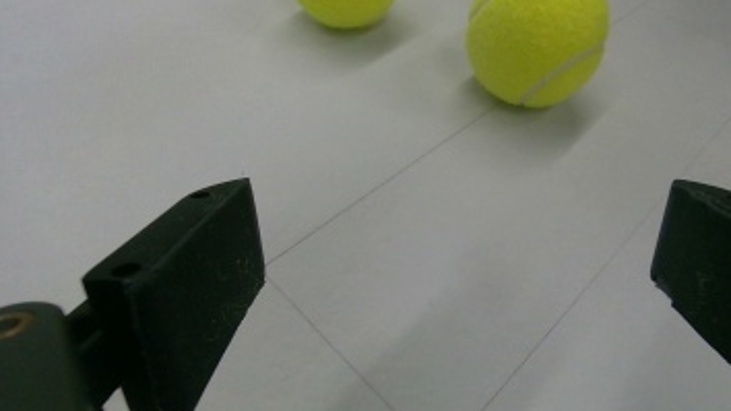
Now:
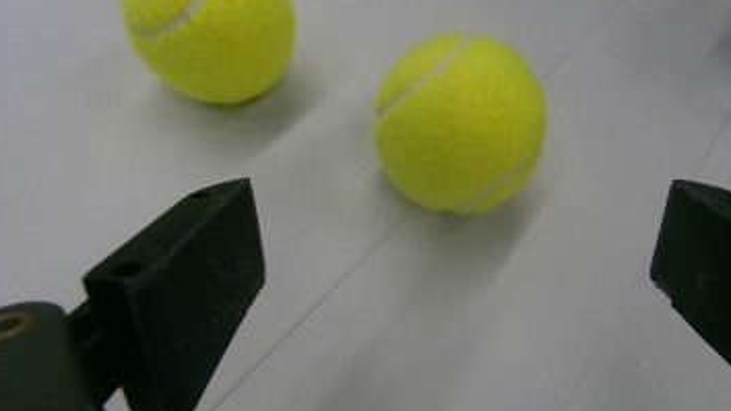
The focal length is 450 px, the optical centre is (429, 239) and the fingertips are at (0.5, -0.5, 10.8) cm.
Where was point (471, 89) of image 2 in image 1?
out of view
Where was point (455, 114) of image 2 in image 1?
[538, 0]
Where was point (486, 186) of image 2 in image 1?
[559, 66]
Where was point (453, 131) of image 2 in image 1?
[535, 13]
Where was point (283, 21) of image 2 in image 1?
out of view
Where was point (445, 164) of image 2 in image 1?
[528, 42]
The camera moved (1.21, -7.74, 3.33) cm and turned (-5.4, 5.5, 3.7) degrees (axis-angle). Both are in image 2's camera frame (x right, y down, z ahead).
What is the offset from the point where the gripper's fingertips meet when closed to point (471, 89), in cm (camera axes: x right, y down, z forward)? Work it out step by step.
Same point in image 1: out of view, so can't triangulate
Depth by eye ≈ 14.3 cm
Right of the camera = (x − centre x) × depth ÷ focal length = (471 − 429) × 14.3 ÷ 450 = 1.3 cm
Down from the camera = (y − centre y) × depth ÷ focal length = (89 − 239) × 14.3 ÷ 450 = -4.8 cm
From the fingertips = (right, down, depth) − fingertips = (1.3, -4.8, 14.3) − (0.5, -0.5, 10.8) = (0.8, -4.3, 3.5) cm
Would closing now pinch that exact spot? no
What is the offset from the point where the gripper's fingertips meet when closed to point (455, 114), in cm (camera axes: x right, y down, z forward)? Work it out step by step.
Same point in image 1: (538, 0)
Lens distortion: small
Without the rotation = (538, 0) rotated by (5.4, -5.5, -3.7) degrees = (481, -58)
Parallax in y = -58 − 114 = -172 px
Pixels from centre = -58 − 239 = -297 px
Depth = (focal length × move down − pixels from centre × move ahead) ÷ parallax = (450 × (-7.74) − (-297) × 3.33) ÷ (-172) = (-3483 − (-989.01)) ÷ (-172) = -2493.99 ÷ (-172) = 14.5 cm
Right of the camera = (x − centre x) × depth ÷ focal length = (455 − 429) × 14.5 ÷ 450 = 0.8 cm
Down from the camera = (y − centre y) × depth ÷ focal length = (114 − 239) × 14.5 ÷ 450 = -4.0 cm
From the fingertips = (right, down, depth) − fingertips = (0.8, -4.0, 14.5) − (0.5, -0.5, 10.8) = (0.3, -3.5, 3.7) cm
Would closing now pinch that exact spot? no
